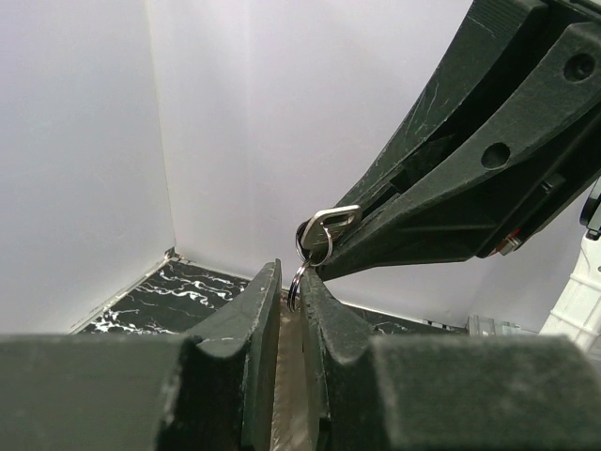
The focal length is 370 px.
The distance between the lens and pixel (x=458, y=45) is 0.136 meters.
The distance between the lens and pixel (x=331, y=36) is 0.618 meters.
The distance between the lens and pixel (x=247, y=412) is 0.060 meters.
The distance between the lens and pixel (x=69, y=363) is 0.032 meters.
